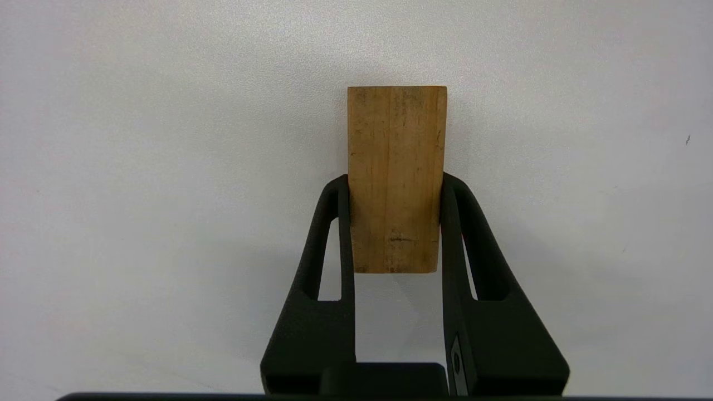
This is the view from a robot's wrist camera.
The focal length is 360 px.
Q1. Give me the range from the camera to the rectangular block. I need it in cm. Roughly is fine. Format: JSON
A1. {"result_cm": 12}

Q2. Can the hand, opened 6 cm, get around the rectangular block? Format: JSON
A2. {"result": true}

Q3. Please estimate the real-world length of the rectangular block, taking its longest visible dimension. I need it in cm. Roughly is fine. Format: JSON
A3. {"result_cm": 6}

